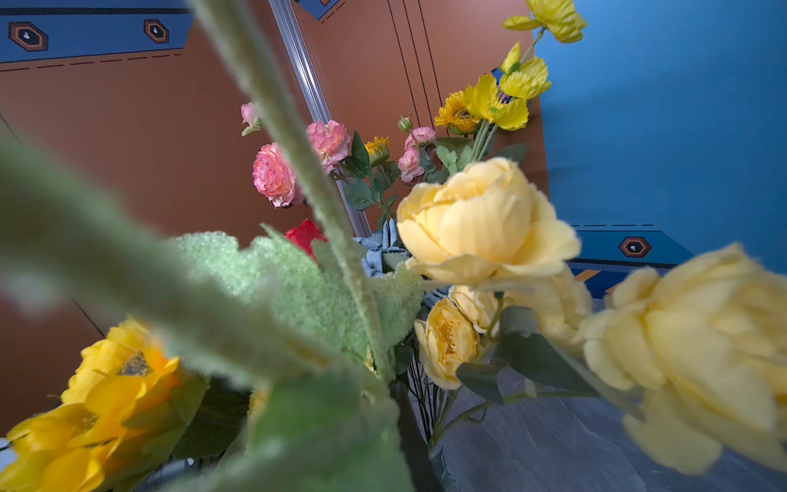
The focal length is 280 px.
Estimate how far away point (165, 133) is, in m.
0.618
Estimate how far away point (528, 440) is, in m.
0.414
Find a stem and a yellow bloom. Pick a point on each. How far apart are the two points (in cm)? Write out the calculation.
Stem: at (225, 16), depth ≈ 3.8 cm
Yellow bloom: at (482, 229), depth ≈ 9.6 cm
Offset in the image plane ≈ 6.1 cm
Depth offset = 9.6 − 3.8 = 5.8 cm
Straight-line distance = √(offset in the image plane² + depth offset²) = √(6.1² + 5.8²) = 8.4 cm
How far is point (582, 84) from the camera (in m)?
0.485
